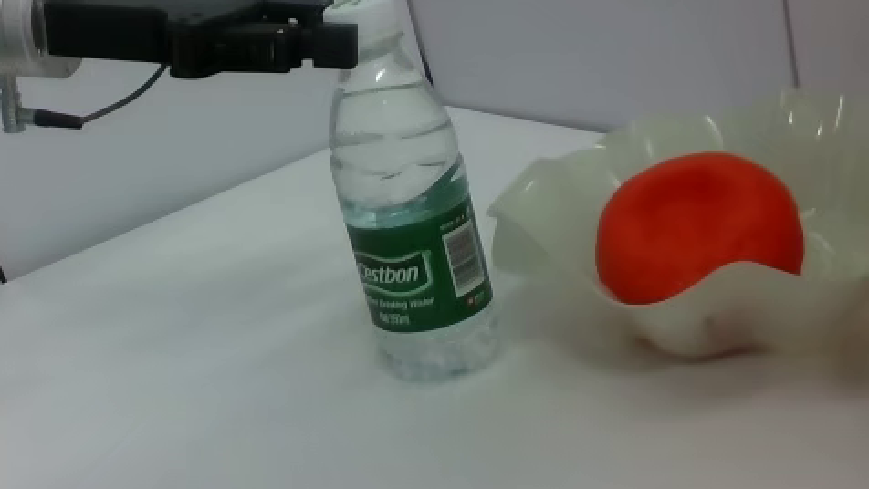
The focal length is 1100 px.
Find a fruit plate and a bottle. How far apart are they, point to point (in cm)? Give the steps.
Fruit plate: at (809, 137), depth ~ 56.6 cm
Bottle: at (400, 177), depth ~ 48.8 cm
Gap across the image ~ 21.5 cm
Depth gap = 56.6 - 48.8 = 7.8 cm
Distance = sqrt(gap across the image**2 + depth gap**2) = sqrt(21.5**2 + 7.8**2) = 22.9 cm
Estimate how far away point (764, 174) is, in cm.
47.4
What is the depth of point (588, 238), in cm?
56.3
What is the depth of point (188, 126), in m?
0.933
